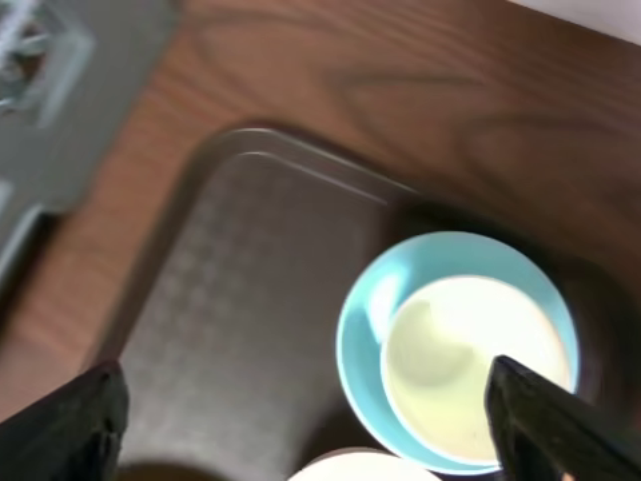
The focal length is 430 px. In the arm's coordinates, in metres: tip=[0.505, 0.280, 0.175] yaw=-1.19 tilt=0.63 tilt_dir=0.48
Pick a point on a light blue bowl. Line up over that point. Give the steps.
Light blue bowl: at (440, 254)
Going straight down, the gripper lands at: (318, 351)
Gap right in the picture ≈ 0.062 m
Gap up in the picture ≈ 0.052 m
Picture right, in the arm's axes = (cos(yaw), sin(yaw)) = (cos(-1.19), sin(-1.19)) = (0.372, -0.928)
Picture up, in the arm's axes = (-sin(yaw), cos(yaw)) = (0.928, 0.372)
Move = gap right × picture right + gap up × picture up = 0.062 × (0.372, -0.928) + 0.052 × (0.928, 0.372) = (0.071, -0.038) m
Goal = tip + move = (0.505, 0.280) + (0.071, -0.038) = (0.576, 0.242) m
Distance to move = √(0.071² + (-0.038)²) = 0.081 m
Already lined up (within 0.02 m)? 0.081 ≥ 0.02, so no
